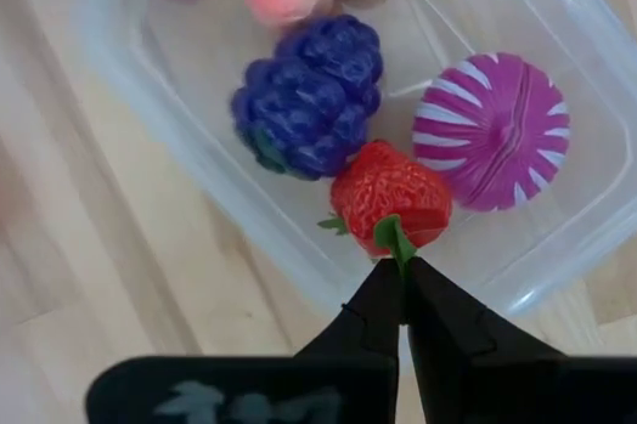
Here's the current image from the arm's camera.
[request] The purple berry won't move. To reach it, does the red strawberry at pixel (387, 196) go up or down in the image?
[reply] up
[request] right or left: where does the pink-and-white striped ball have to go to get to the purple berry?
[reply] left
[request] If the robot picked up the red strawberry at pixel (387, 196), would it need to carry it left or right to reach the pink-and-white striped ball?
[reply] right
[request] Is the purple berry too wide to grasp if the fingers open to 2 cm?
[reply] yep
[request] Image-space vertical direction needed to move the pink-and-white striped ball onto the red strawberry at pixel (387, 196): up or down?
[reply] down
